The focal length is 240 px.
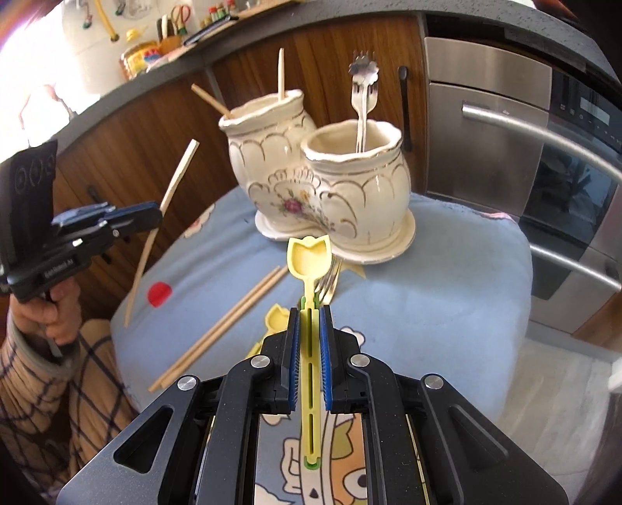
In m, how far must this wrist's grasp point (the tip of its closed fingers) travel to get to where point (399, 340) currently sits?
0.089

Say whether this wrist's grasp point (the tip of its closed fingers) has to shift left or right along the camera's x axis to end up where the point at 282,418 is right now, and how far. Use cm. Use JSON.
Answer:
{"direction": "left", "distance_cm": 2.3}

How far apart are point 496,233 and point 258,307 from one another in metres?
0.271

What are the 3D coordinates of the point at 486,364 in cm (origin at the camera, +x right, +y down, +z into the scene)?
(13.9, 8.6, 13.8)

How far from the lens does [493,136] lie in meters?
0.256

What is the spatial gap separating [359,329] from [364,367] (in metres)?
0.119

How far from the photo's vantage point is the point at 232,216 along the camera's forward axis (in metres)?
0.328

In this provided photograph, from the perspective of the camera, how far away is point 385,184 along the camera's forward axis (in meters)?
0.161

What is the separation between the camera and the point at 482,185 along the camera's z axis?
0.327 meters

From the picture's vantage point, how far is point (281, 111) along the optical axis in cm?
16.5

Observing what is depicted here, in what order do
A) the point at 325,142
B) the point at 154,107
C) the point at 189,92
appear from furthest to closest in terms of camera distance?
the point at 189,92, the point at 154,107, the point at 325,142

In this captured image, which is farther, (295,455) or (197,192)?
(197,192)

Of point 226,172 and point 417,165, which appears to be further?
point 226,172

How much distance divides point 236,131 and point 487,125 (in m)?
0.351

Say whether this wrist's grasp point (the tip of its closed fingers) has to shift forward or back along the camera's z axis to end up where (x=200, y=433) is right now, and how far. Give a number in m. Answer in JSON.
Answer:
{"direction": "back", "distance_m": 0.075}

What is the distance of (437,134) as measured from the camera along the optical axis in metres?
0.314

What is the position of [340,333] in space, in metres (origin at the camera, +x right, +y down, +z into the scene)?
(0.013, 0.033, 0.100)

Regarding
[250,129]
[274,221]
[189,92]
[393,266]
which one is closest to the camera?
[250,129]

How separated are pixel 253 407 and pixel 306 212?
0.178m

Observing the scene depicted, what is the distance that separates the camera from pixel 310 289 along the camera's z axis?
0.415 ft

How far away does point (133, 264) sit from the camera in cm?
42.6

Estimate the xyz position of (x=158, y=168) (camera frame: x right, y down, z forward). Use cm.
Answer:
(-33.1, -19.2, 41.6)

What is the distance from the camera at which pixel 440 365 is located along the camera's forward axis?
0.152 m

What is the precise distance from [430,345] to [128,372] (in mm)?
324

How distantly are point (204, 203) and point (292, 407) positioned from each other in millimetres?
580

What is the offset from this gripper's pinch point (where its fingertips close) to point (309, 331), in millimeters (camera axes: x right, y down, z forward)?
(-2, 0, -14)
